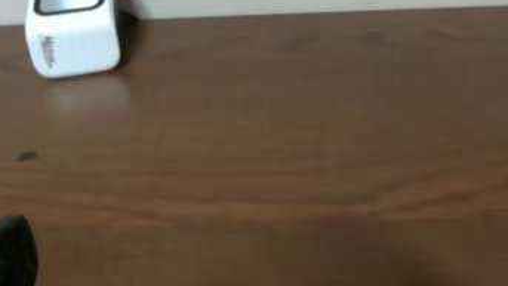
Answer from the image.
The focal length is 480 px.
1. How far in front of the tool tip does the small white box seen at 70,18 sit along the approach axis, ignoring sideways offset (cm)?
Estimated 37.7 centimeters.
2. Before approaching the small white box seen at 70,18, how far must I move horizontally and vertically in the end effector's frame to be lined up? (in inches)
Move 7.7 inches to the left and 2.8 inches down.
